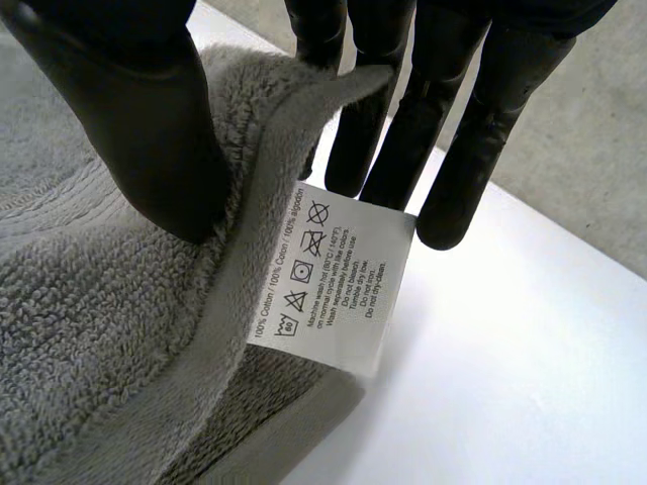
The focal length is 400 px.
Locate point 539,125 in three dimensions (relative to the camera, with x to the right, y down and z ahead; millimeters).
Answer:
(277, -143, 498)

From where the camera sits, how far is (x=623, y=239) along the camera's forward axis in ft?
1.613

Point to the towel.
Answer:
(91, 344)

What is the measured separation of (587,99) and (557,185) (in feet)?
0.348

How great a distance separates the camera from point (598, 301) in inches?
15.77

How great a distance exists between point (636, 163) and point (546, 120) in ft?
0.359

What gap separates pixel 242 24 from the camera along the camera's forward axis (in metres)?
0.679

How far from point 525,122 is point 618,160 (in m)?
0.113

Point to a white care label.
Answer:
(334, 278)

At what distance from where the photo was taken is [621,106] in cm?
44.8

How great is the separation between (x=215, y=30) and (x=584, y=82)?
493 millimetres

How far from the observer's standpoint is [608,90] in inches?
17.70

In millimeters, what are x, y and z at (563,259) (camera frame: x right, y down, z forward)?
(273, 22, 442)

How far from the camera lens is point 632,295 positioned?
1.437ft

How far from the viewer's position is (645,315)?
41.5 cm

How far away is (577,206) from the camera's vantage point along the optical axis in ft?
1.661
